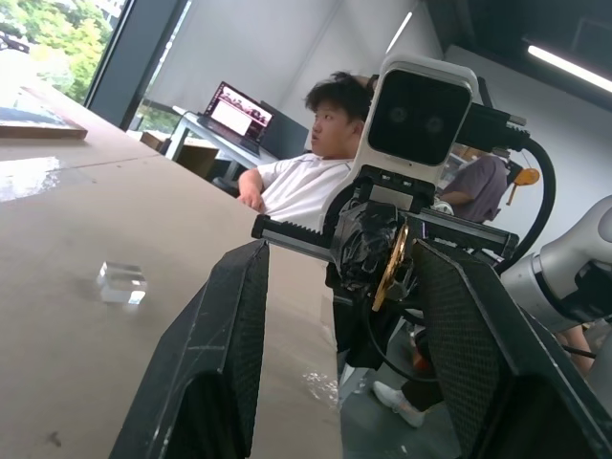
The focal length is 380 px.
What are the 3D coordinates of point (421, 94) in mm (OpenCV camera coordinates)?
(53, -62, 170)

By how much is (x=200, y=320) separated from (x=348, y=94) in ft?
3.280

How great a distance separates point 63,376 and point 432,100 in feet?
0.801

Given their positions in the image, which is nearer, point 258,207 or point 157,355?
point 157,355

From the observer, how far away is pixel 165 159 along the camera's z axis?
69.0 centimetres

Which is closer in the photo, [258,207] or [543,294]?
[543,294]

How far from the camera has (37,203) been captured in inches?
13.51

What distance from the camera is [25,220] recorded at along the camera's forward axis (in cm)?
31.1

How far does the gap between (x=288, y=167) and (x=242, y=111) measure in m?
0.584

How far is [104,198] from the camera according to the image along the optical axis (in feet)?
1.395

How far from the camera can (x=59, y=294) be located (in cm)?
26.3

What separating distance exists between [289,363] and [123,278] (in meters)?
0.162

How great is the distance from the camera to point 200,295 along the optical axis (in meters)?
0.073

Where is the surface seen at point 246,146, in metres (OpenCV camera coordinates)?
(-0.233, -0.334, 1.487)

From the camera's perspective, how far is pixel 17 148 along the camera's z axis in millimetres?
411

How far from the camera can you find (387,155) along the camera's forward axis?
7.24 inches

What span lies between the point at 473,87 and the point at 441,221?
0.062 meters

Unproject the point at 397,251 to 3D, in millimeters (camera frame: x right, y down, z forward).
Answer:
(32, 7, 130)

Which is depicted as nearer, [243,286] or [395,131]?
[243,286]

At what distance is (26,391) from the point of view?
192 millimetres

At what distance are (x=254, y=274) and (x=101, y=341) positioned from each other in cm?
21.6

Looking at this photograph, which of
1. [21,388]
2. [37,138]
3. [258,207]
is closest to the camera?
[21,388]

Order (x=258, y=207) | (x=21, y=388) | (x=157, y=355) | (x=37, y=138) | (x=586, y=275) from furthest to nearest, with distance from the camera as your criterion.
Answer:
1. (x=258, y=207)
2. (x=37, y=138)
3. (x=586, y=275)
4. (x=21, y=388)
5. (x=157, y=355)
